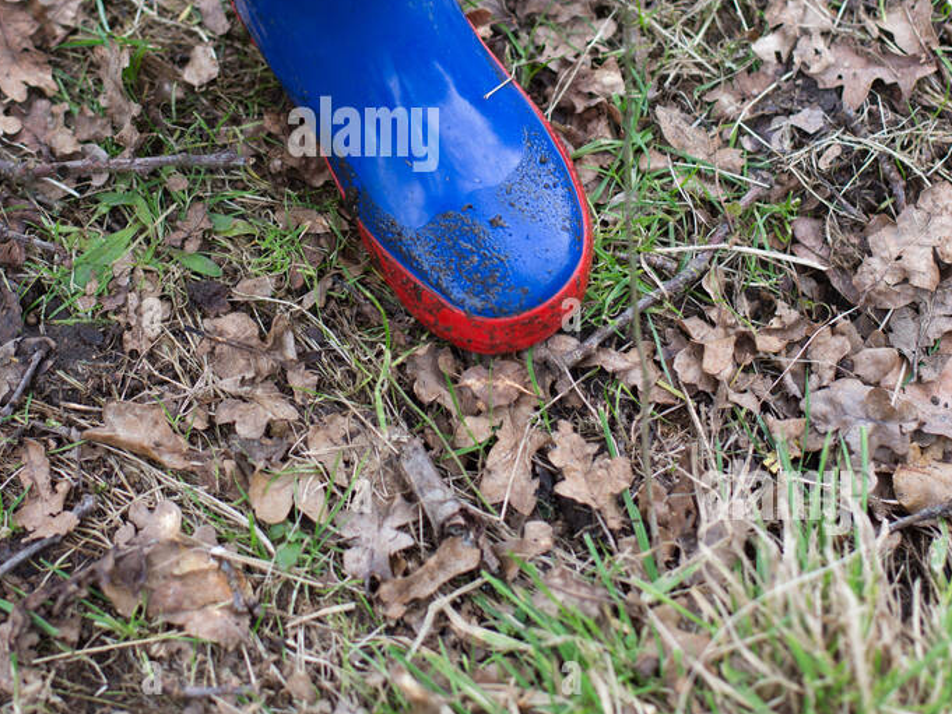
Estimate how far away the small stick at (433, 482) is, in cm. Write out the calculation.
Opposite edges: (406, 442), (457, 531)
Actual span ≈ 4.0 cm
Apparent span = √((457 - 406)² + (531 - 442)²) = 103 px
Focal length ≈ 1790 px
Distance = focal length · actual span / apparent span = 1790 · 4.0 / 103 = 69.5 cm
